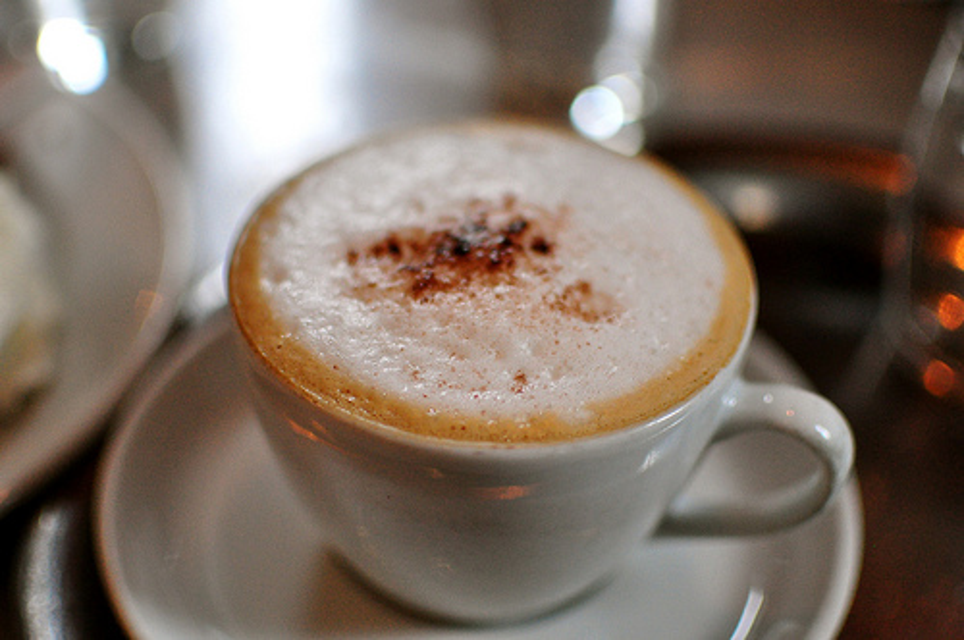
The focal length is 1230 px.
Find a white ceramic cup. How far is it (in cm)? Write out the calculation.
Pixel: (535, 490)
Edge pixels: (309, 507), (847, 467)
Apparent size = √((847 − 309)² + (507 − 467)²) = 539 px
True size ≈ 9.4 cm
Distance = focal length × true size ÷ apparent size = 1230 × 9.4 ÷ 539 = 21.5 cm
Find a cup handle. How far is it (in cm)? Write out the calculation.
Pixel: (785, 500)
Edge pixels: (662, 534), (831, 405)
Apparent size = √((831 − 662)² + (534 − 405)²) = 213 px
True size ≈ 3.9 cm
Distance = focal length × true size ÷ apparent size = 1230 × 3.9 ÷ 213 = 22.5 cm
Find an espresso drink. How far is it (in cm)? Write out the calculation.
Pixel: (492, 286)
Edge pixels: (230, 274), (750, 293)
Apparent size = √((750 − 230)² + (293 − 274)²) = 520 px
True size ≈ 9.5 cm
Distance = focal length × true size ÷ apparent size = 1230 × 9.5 ÷ 520 = 22.5 cm
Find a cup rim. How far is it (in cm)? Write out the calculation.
Pixel: (509, 450)
Edge pixels: (274, 384), (737, 376)
Apparent size = √((737 − 274)² + (384 − 376)²) = 463 px
True size ≈ 7.4 cm
Distance = focal length × true size ÷ apparent size = 1230 × 7.4 ÷ 463 = 19.7 cm
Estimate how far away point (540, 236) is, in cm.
23.4
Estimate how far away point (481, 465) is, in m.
0.197
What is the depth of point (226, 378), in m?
0.275
